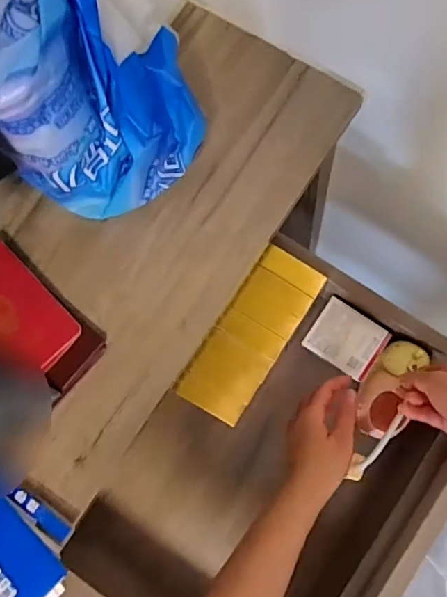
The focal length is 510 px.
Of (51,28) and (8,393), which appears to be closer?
(51,28)

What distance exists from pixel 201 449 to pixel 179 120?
367 mm

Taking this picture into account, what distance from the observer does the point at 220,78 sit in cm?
51.9

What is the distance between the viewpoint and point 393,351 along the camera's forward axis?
537 mm

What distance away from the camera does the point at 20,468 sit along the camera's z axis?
46.8cm

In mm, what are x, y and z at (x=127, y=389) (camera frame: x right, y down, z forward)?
(-90, 87, 485)

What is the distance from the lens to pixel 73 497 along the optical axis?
466 mm

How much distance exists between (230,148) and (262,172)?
39 mm

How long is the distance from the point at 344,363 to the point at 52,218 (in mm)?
341

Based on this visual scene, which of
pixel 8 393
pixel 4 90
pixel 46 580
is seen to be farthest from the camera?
pixel 8 393

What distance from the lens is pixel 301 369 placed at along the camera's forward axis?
24.11 inches

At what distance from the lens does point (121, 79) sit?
417 mm

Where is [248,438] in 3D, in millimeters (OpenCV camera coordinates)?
(31, 172, 612)

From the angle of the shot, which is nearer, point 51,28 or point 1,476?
point 51,28

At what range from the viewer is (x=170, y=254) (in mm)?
502

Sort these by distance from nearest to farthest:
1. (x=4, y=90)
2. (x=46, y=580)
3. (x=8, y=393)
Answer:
(x=4, y=90) < (x=46, y=580) < (x=8, y=393)

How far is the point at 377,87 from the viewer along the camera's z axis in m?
0.513

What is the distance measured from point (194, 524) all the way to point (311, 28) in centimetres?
55.6

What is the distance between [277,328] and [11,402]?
0.264 metres

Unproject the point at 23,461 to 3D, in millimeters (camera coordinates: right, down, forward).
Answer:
(-181, 149, 470)

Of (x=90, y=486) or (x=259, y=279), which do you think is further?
(x=259, y=279)

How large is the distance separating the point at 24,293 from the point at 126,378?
124 mm

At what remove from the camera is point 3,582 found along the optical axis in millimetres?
438
